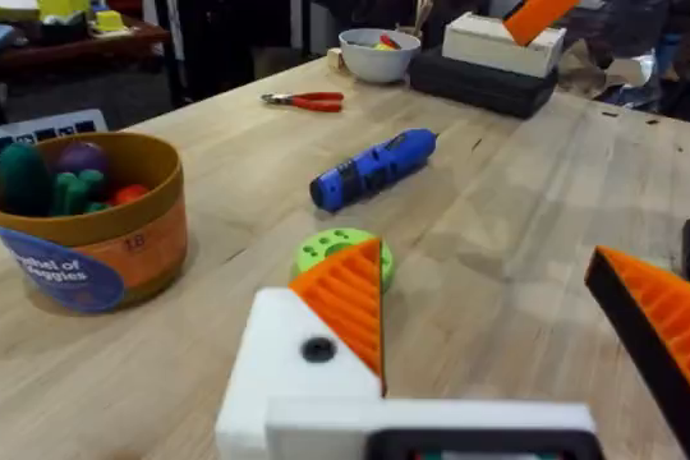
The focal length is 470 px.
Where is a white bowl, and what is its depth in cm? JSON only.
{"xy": [377, 65], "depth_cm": 82.9}
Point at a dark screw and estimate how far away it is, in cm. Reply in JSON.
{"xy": [318, 349], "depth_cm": 13.5}
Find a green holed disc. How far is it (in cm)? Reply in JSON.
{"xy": [335, 238], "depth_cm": 44.0}
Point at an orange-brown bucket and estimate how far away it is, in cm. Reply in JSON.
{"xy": [102, 257], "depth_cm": 33.6}
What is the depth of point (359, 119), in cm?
73.5
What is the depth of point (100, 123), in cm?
144.5
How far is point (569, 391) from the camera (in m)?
0.344
